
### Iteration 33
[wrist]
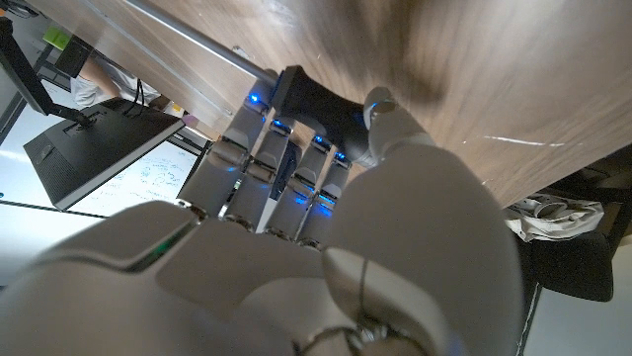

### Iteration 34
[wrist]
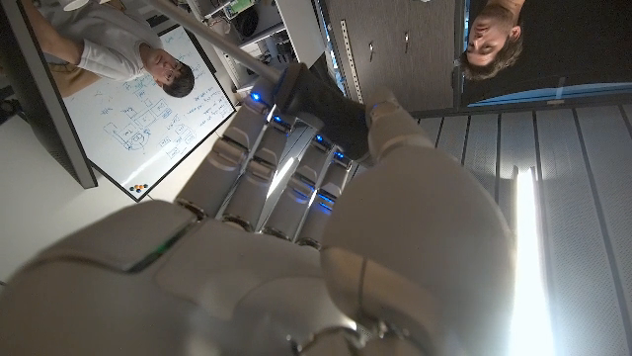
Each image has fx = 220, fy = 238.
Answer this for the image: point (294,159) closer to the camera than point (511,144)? Nope
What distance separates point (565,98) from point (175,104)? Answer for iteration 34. Approximately 119.0 inches
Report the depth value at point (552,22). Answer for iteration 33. Approximately 3.1 inches
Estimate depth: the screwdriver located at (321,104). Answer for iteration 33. Approximately 4.6 inches
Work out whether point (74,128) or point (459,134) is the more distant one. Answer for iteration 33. Point (74,128)
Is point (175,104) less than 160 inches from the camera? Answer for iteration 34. Yep
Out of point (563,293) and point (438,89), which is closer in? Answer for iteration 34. Point (563,293)
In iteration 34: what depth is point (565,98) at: Approximately 63.1 inches
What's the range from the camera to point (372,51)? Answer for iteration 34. Approximately 75.8 inches
